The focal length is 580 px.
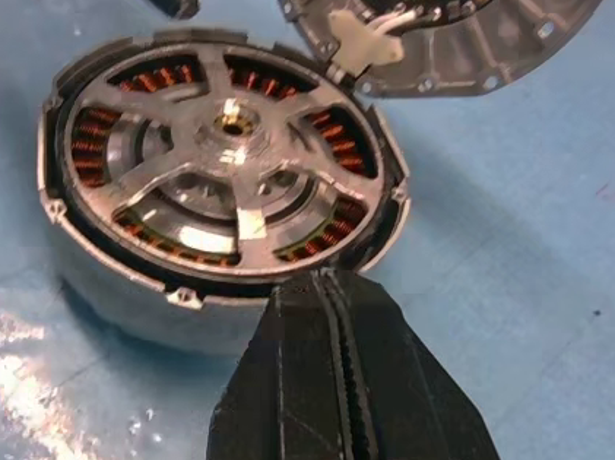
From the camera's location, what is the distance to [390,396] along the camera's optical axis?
68 millimetres

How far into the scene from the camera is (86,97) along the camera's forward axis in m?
0.142

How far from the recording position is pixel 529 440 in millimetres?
165

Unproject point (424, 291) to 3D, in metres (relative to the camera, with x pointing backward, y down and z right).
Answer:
(-0.182, 0.019, 0.036)

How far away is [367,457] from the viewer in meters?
0.062

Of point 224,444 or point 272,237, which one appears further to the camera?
point 272,237

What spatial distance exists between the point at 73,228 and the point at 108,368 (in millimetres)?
40

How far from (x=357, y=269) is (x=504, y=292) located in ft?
0.239

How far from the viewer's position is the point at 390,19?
0.542 ft

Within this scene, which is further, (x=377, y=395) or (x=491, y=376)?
(x=491, y=376)

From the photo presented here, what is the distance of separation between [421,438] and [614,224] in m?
0.190

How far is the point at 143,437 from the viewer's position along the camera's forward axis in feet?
0.444

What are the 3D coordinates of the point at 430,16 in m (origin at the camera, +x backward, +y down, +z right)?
(-0.162, -0.059, 0.034)

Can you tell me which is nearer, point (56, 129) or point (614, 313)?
point (56, 129)

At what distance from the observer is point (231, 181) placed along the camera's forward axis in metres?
0.138

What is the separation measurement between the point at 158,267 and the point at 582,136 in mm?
201

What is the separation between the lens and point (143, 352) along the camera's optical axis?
0.481ft

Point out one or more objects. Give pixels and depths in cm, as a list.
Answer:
- spoked rotor (228, 158): 14.2 cm
